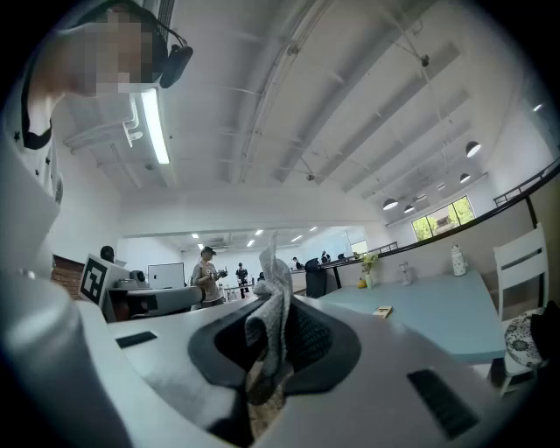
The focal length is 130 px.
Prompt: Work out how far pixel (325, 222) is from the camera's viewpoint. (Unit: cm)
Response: 383.9 cm

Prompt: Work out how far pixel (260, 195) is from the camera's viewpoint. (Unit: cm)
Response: 326.0 cm

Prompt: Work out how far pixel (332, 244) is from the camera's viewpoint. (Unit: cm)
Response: 536.2 cm

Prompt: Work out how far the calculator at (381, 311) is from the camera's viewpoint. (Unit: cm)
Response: 48.3 cm

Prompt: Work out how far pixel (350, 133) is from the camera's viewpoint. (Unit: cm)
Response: 259.9 cm

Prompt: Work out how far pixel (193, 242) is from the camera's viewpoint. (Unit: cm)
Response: 502.2 cm

